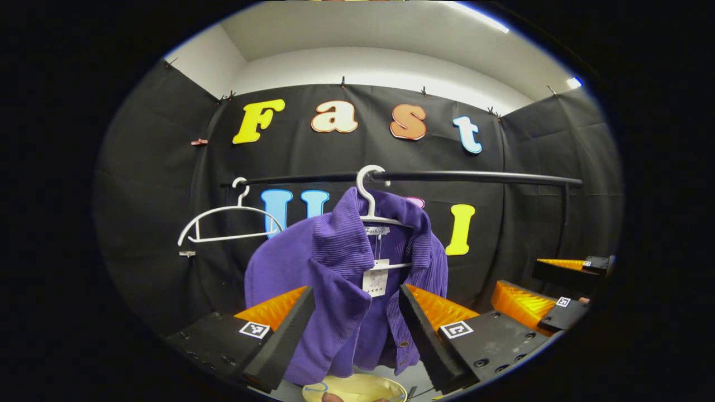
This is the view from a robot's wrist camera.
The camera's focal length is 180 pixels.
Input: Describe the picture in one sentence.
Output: A wide-angle view shows a robot gripper with orange-and-black fingers in front of a purple garment on a white hanger, with colorful letters on a black curtain behind.
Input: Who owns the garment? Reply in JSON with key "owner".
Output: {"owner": "can't tell from the photo"}
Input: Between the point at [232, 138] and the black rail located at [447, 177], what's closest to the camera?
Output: It looks like the black rail located at [447, 177] is nearer.
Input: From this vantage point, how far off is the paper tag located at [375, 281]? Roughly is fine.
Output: 31 cm or so.
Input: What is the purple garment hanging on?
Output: The purple garment is on a white hanger.
